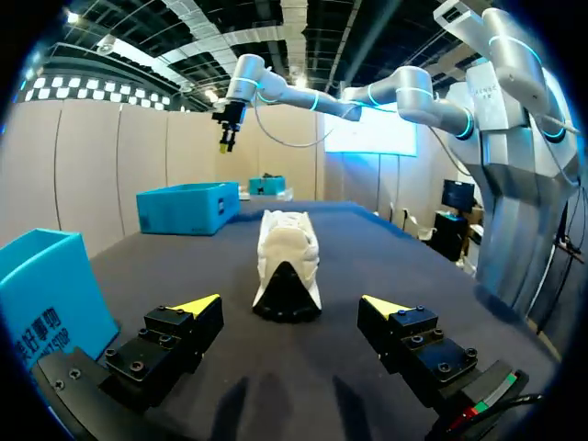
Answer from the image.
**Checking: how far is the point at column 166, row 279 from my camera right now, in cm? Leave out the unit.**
30

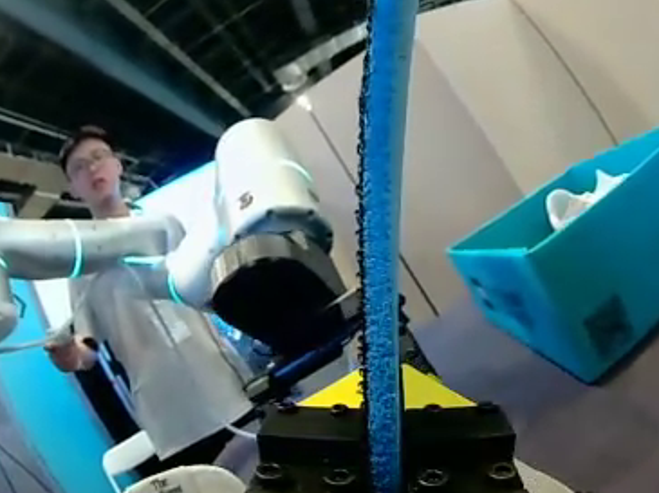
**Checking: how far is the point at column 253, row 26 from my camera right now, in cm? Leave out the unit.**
485

